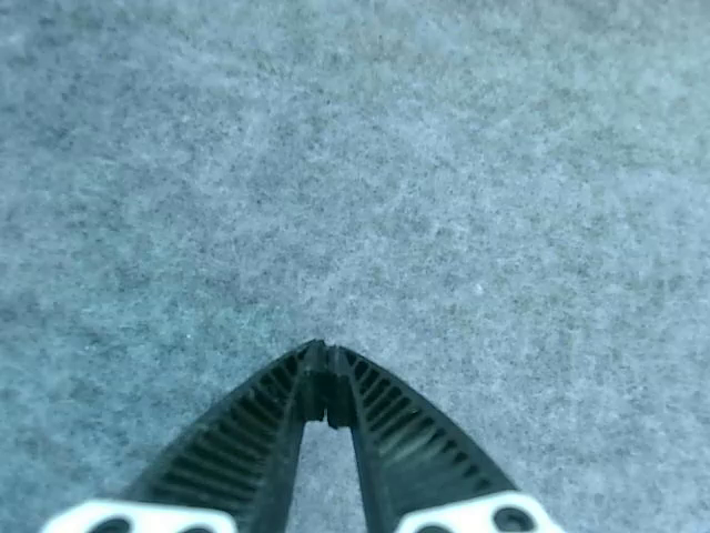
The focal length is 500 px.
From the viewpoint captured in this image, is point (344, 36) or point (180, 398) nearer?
point (180, 398)

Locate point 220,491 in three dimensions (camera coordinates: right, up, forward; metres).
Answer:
(-0.024, -0.036, 0.082)

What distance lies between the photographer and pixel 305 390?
11.0cm

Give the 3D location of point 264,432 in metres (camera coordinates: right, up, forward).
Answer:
(-0.020, -0.032, 0.095)

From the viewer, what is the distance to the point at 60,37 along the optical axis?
15.5 centimetres

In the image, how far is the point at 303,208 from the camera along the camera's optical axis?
0.496ft

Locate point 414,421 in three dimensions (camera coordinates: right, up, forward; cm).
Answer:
(0.9, -3.0, 9.7)

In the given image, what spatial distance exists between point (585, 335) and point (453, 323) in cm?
4.1

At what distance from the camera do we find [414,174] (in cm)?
15.7

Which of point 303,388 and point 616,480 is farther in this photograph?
point 616,480

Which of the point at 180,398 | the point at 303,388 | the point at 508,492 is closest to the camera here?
the point at 508,492

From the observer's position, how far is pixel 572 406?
0.485 feet

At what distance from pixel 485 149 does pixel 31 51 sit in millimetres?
145

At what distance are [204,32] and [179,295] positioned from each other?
85mm

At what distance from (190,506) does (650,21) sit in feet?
0.695

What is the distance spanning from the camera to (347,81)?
163 millimetres

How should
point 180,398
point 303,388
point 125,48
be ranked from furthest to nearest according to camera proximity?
point 125,48, point 180,398, point 303,388

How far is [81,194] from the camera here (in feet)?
0.477

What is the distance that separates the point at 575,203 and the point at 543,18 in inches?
2.74

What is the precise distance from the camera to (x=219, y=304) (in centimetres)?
14.3

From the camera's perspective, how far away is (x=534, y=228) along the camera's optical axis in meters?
0.158

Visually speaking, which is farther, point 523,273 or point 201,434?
point 523,273
